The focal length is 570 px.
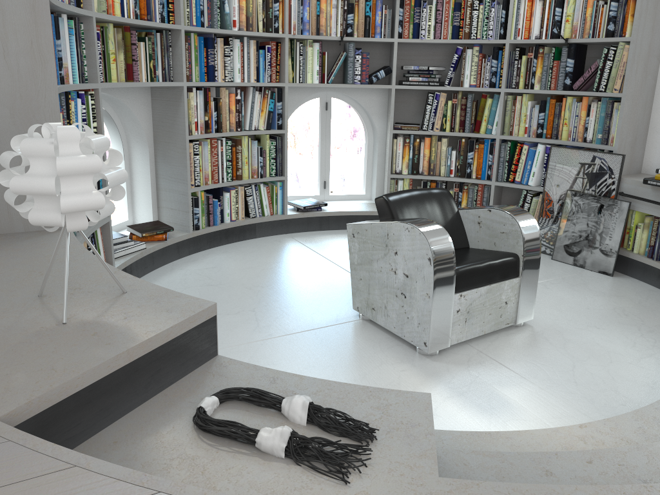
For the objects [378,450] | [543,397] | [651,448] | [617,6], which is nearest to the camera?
[378,450]

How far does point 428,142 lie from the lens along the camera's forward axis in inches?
197

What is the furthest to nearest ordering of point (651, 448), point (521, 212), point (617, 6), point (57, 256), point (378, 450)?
point (617, 6) > point (521, 212) > point (57, 256) > point (651, 448) > point (378, 450)

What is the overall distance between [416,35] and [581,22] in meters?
1.27

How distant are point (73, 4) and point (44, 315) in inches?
79.9

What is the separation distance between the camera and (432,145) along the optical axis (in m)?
5.00

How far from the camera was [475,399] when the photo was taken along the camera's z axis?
2.52 m

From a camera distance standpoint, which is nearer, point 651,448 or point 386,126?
point 651,448

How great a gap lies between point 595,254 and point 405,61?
7.56 feet

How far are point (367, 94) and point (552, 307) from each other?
262cm

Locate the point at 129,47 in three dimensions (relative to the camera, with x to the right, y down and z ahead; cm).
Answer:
(-127, -116, 363)

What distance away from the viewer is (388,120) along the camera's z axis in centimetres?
516

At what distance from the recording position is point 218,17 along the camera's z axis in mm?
4234

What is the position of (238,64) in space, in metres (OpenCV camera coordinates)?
(-0.72, -1.30, 4.46)

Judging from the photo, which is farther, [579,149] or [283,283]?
[579,149]

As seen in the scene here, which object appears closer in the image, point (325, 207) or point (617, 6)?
point (617, 6)

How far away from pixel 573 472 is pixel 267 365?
1548 millimetres

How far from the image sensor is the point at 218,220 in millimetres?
4554

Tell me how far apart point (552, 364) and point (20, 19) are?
2.81 meters

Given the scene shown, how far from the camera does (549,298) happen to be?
3.70 metres

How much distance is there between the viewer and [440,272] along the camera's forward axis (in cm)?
275

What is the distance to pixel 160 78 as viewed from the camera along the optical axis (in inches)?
156

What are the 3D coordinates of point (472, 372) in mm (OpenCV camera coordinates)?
(686, 681, 2745)
